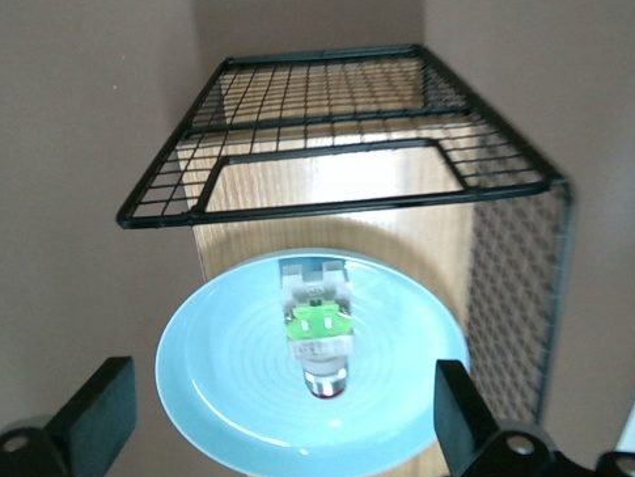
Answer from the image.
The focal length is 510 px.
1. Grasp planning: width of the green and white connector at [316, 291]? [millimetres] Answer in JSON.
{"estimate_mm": 35}
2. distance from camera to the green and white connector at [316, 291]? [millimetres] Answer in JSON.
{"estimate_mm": 270}
